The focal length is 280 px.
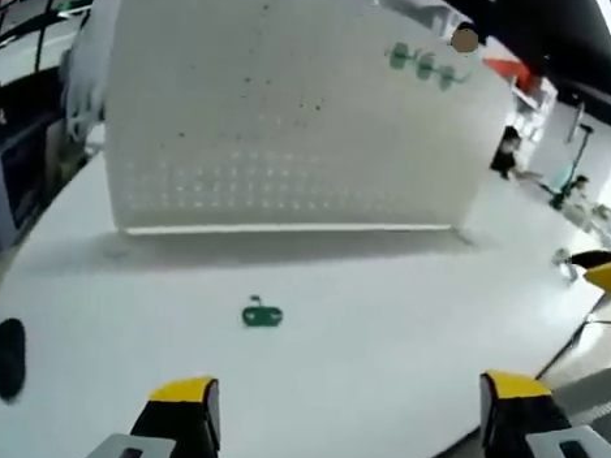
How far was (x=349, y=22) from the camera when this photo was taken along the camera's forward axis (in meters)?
0.296

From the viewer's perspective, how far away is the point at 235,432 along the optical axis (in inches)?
7.12

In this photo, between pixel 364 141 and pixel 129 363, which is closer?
pixel 129 363

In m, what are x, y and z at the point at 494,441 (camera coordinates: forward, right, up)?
(0.050, 0.054, -0.064)

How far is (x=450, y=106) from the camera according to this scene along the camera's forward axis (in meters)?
0.407

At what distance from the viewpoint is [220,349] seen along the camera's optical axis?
0.827ft

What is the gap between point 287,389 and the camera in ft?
0.743

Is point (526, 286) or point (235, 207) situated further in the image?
point (526, 286)

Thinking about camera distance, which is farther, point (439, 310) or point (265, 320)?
point (439, 310)

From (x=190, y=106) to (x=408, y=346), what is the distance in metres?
0.401

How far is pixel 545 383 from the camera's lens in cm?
23.3

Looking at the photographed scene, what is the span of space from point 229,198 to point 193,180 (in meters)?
0.063

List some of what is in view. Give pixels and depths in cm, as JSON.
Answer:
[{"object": "upright pegboard mounting plate", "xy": [278, 115], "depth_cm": 35.2}, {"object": "hook assembly", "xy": [262, 316], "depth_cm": 28.2}]

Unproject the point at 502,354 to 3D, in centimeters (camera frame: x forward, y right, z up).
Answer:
(28.2, 26.7, -17.3)

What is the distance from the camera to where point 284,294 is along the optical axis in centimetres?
33.5

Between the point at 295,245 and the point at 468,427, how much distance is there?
0.345 meters

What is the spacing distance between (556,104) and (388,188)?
5.547 meters

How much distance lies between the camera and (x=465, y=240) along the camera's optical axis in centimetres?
56.1
